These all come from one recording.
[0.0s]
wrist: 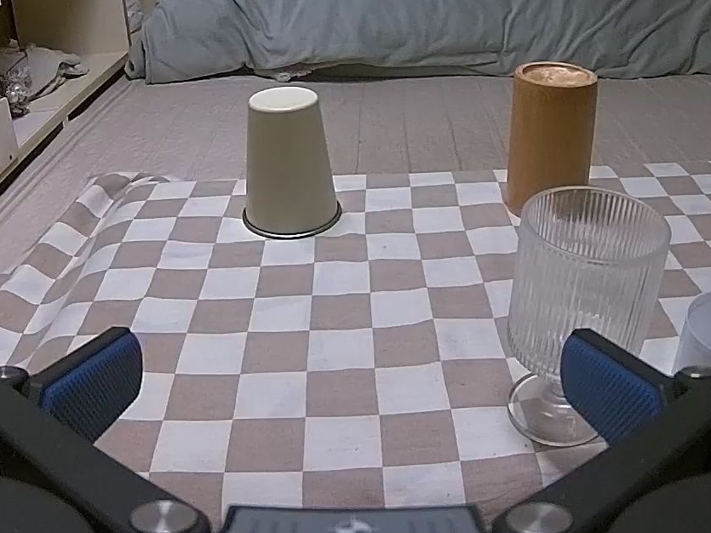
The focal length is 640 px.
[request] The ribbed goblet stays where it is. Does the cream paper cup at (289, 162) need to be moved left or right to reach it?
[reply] right
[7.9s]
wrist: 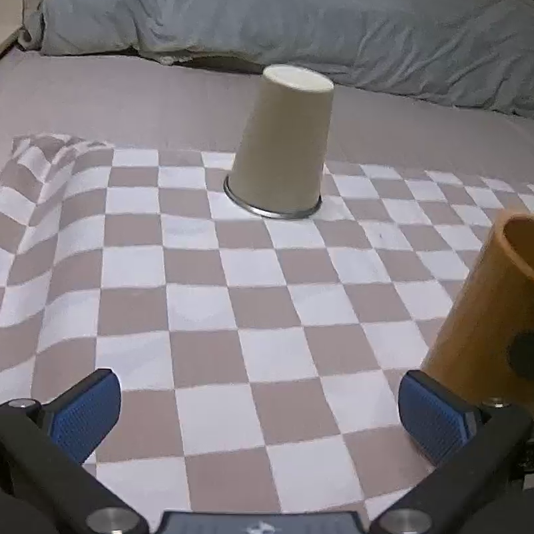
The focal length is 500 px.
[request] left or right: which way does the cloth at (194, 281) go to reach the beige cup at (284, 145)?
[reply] right
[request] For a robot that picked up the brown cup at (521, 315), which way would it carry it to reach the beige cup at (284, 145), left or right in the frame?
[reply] left
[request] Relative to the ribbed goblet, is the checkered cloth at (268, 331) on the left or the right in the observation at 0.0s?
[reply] left
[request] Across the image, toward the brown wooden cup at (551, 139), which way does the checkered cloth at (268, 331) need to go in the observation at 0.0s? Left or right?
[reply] right
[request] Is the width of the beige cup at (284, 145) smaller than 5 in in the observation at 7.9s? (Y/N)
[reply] Y
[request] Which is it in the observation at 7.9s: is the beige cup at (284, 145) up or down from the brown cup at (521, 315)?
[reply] up
